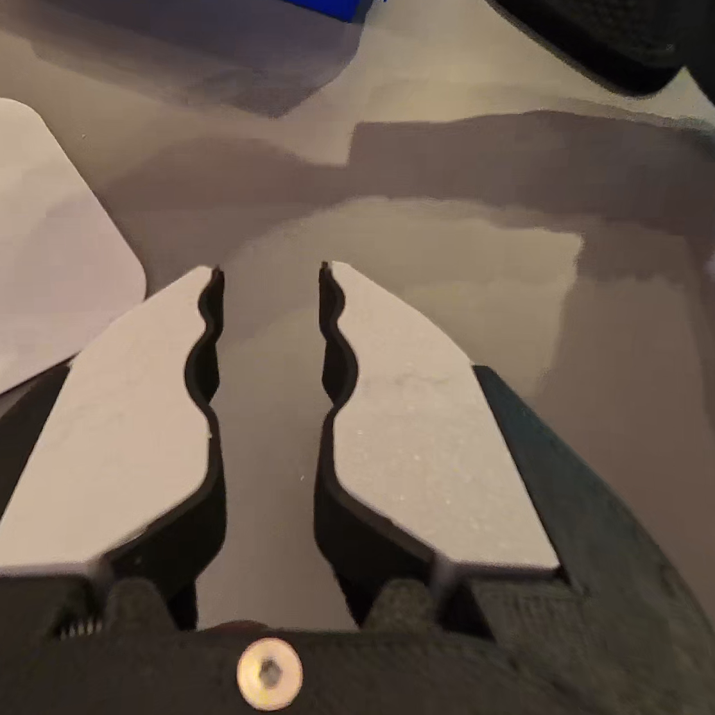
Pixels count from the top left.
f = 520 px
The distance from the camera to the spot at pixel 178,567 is 3 inches.
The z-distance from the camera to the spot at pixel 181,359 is 4 inches.
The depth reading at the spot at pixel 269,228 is 11 inches.
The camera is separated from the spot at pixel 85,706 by 2 inches.
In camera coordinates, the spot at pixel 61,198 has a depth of 10 inches.
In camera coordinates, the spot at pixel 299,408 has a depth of 10 inches.
